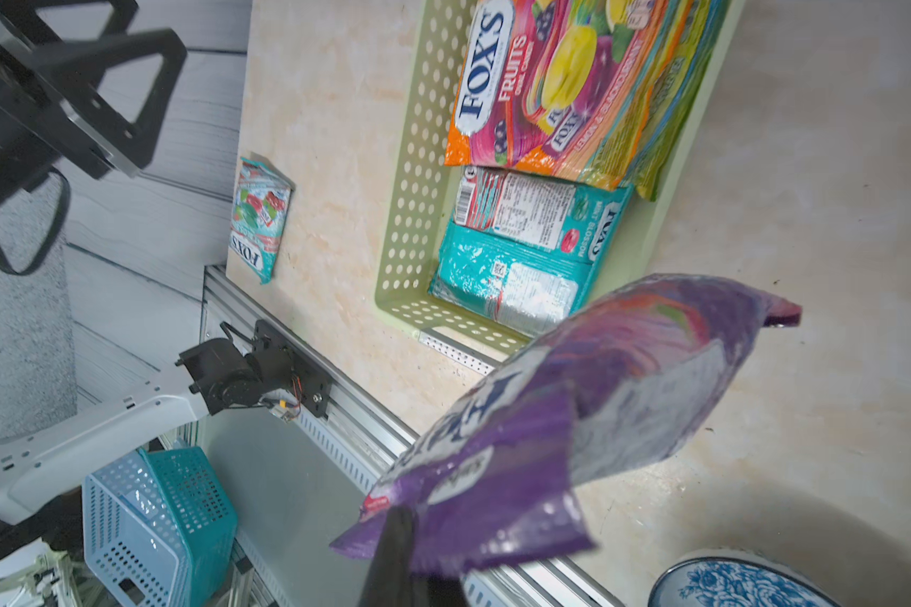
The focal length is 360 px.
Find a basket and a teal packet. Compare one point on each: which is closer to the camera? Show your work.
Basket: at (166, 543), depth ≈ 63.9 cm
Teal packet: at (262, 186), depth ≈ 56.4 cm
Depths: 56.4 < 63.9
Answer: teal packet
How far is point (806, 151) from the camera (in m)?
0.23
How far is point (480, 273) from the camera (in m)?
0.34
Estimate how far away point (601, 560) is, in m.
0.33
